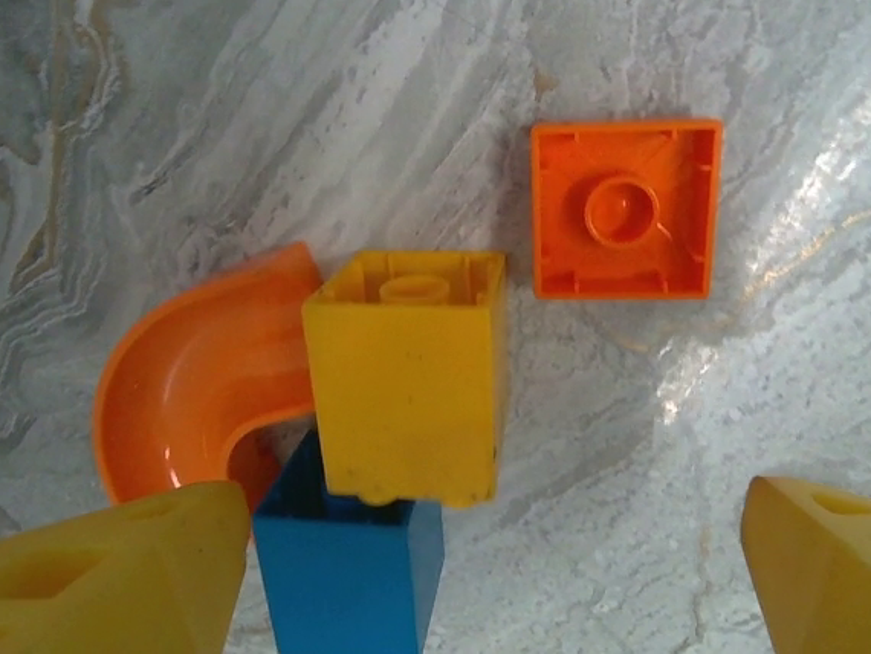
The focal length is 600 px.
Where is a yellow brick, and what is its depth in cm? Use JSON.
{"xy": [407, 326], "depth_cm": 9.8}
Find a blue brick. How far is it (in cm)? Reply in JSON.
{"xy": [349, 569], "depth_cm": 11.7}
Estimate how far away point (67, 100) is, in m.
0.12
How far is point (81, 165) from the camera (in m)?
0.13
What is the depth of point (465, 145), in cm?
11.8
